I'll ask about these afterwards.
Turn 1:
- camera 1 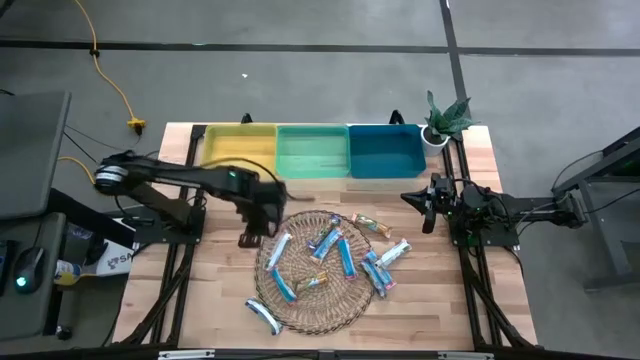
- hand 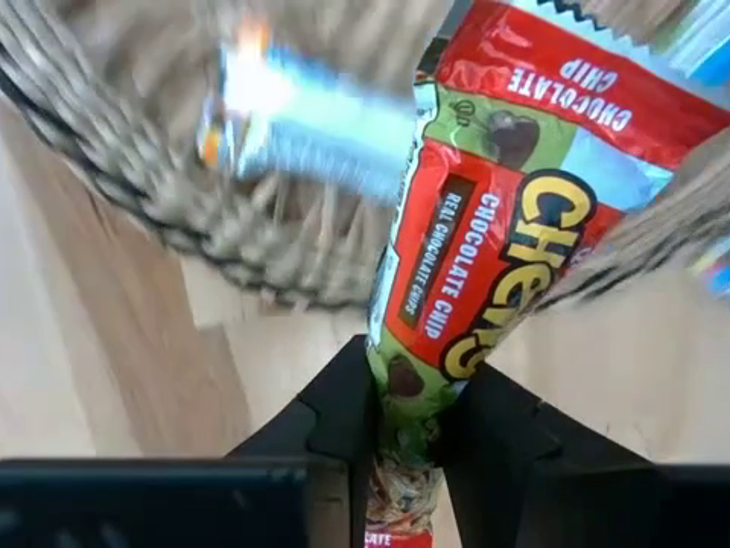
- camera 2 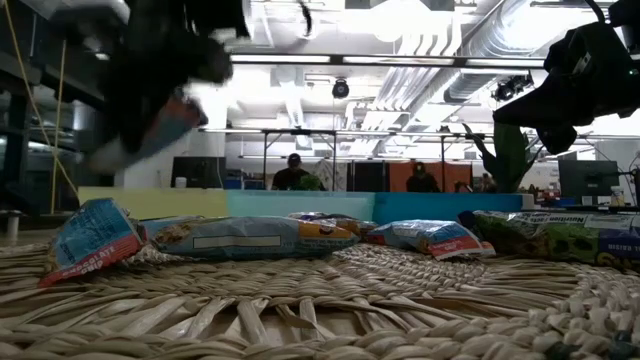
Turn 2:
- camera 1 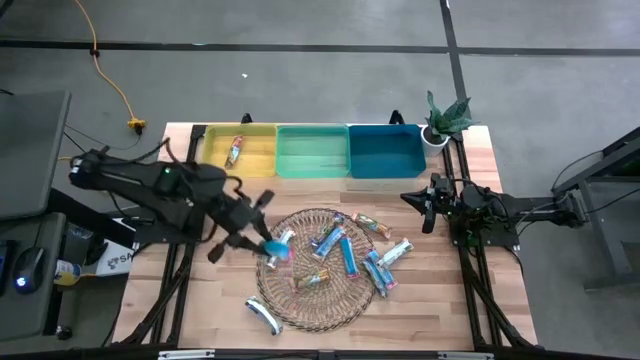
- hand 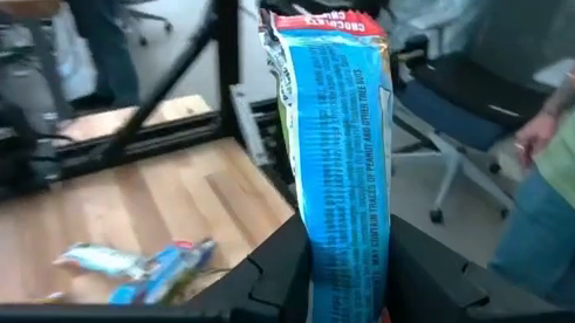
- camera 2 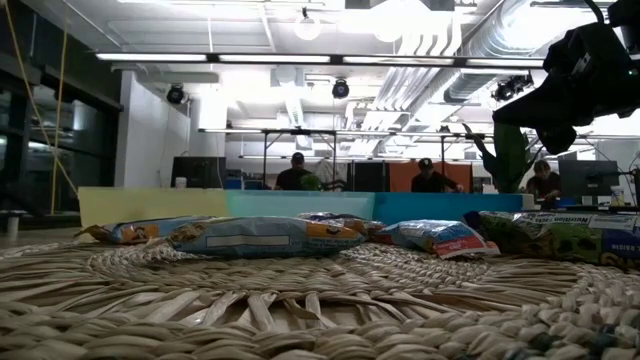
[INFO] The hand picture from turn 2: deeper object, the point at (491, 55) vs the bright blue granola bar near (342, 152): The point at (491, 55)
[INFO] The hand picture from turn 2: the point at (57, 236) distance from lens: 56.0 cm
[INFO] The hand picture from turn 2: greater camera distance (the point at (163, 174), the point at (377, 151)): The point at (163, 174)
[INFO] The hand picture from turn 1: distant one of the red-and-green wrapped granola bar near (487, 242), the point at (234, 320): The point at (234, 320)
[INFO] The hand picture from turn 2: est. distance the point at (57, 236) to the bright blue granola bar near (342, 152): 59.2 cm
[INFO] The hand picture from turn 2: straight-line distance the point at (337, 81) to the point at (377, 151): 1.9 cm
